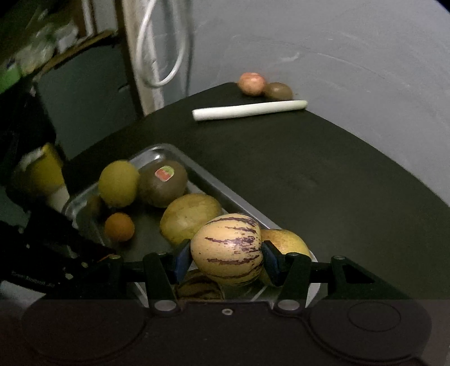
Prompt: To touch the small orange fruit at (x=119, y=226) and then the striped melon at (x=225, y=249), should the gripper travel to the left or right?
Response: Right

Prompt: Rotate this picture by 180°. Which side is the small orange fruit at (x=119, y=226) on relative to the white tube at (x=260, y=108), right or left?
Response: Right

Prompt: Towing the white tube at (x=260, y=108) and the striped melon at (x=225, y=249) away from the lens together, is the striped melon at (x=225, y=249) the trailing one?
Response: Yes

